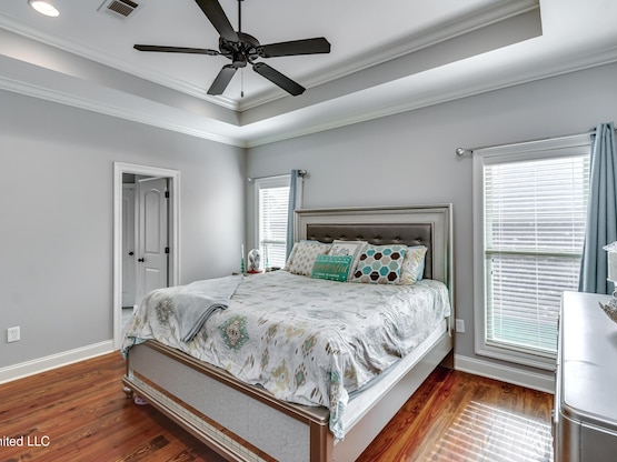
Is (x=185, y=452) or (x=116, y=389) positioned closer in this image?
(x=185, y=452)

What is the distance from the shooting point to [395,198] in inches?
139

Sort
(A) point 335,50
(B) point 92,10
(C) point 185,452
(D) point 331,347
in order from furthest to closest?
(A) point 335,50 > (B) point 92,10 > (C) point 185,452 > (D) point 331,347

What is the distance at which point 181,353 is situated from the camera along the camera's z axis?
84.0 inches

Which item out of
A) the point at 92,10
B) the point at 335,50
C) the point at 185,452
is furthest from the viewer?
the point at 335,50

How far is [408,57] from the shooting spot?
9.31ft

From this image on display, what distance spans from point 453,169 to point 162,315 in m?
2.79

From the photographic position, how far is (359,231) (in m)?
3.67

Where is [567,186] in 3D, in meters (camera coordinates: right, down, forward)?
(2.06, -0.36, 2.63)

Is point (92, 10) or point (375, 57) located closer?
point (92, 10)

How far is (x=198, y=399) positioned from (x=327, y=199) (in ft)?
8.85

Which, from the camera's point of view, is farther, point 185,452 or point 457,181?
point 457,181

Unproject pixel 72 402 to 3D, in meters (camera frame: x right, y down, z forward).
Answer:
(-1.81, 1.32, 2.58)

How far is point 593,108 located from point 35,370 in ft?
17.1

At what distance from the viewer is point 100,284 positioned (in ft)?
11.7

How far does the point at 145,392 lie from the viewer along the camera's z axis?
7.86 ft

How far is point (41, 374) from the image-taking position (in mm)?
3090

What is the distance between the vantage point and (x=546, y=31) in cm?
219

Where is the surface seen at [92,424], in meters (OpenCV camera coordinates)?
(-1.46, 1.31, 2.27)

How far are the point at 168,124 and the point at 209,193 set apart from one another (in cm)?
100

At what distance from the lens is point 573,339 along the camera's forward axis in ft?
4.02

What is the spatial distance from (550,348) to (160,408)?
9.88 ft

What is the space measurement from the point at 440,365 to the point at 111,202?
3787 mm
